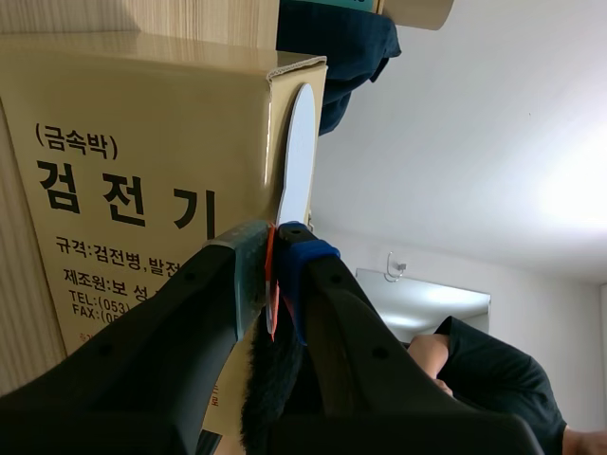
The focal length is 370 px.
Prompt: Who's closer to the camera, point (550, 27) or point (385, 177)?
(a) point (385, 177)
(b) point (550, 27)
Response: (b)

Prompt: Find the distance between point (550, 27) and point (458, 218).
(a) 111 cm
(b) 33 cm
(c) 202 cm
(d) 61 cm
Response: (a)

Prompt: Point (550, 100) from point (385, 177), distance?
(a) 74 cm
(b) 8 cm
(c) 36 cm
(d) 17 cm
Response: (a)

